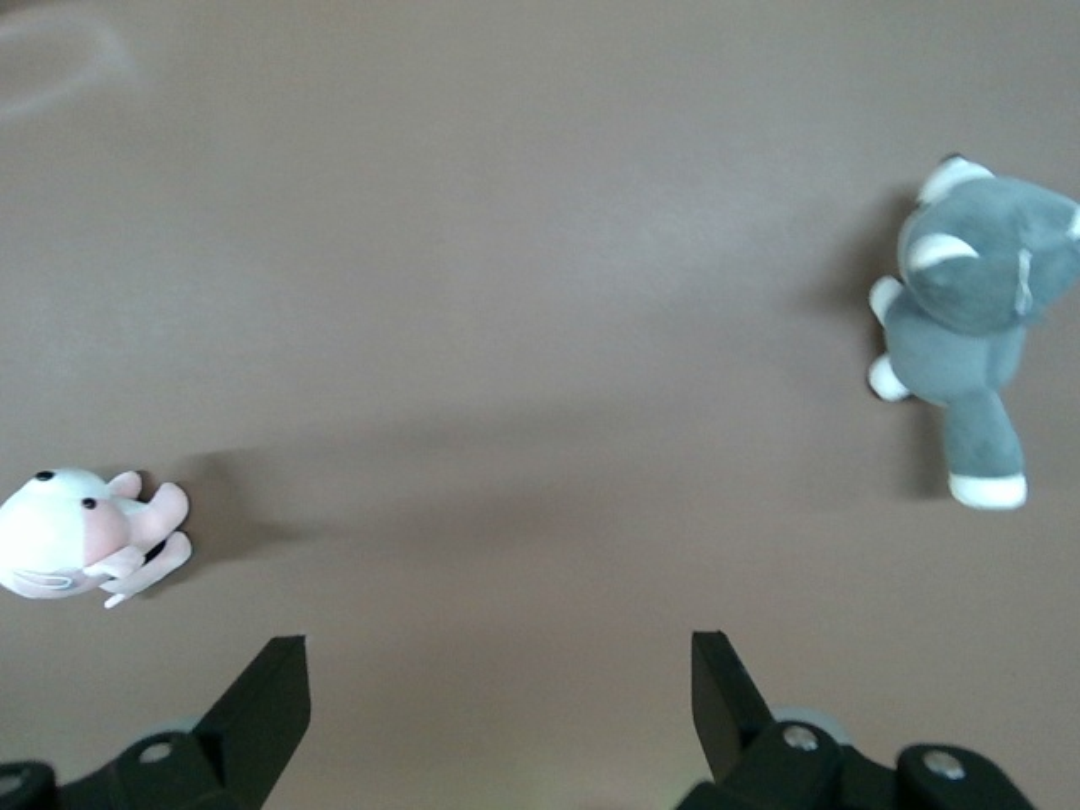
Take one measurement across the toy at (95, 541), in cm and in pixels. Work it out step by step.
Physical size ≈ 10.1 cm
Endpoints: (95, 475), (95, 586)
Size in pixels = 586 - 475 = 111 px
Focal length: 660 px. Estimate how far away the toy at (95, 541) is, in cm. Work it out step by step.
Distance = focal length · physical size / size in pixels = 660 · 10.1 / 111 = 60.1 cm
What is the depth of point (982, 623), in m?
0.635
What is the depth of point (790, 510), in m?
0.639
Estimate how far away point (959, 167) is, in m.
0.501
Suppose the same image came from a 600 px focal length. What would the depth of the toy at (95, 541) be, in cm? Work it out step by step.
Distance = focal length · physical size / size in pixels = 600 · 10.1 / 111 = 54.6 cm
